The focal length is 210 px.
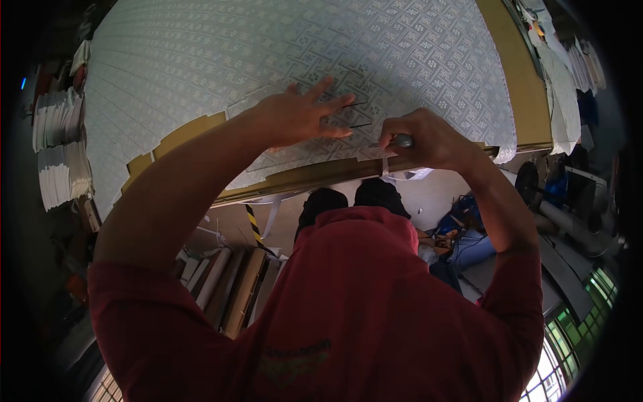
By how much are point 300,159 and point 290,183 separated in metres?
0.055

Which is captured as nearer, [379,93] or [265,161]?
[379,93]

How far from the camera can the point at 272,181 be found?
40.1cm

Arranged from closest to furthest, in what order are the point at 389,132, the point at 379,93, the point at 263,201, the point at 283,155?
1. the point at 389,132
2. the point at 379,93
3. the point at 283,155
4. the point at 263,201

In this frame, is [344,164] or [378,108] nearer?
[378,108]

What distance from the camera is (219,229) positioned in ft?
5.171

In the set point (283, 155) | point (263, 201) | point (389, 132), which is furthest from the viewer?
point (263, 201)

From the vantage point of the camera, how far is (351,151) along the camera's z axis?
0.358 metres

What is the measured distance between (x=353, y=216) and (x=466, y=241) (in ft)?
3.582

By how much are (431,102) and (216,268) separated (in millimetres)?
1656

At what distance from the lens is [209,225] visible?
1.572 m

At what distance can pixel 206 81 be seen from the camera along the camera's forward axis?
0.348 meters

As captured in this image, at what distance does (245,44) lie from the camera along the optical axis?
0.316m

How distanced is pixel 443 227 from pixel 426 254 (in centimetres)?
23.4

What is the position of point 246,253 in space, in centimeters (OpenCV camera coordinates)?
(-57.1, 45.5, 151.9)

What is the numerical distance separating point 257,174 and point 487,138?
0.485 metres

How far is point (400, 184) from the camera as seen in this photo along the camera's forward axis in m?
1.237

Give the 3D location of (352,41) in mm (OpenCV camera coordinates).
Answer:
(63, -285, 297)

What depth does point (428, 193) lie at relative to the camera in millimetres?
1257

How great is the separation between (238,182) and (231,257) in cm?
132.2

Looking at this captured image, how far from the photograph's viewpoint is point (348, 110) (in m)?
0.337

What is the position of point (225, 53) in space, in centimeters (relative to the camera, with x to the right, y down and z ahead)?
(-19.5, -29.9, 32.4)

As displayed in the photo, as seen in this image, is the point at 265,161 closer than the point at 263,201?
Yes
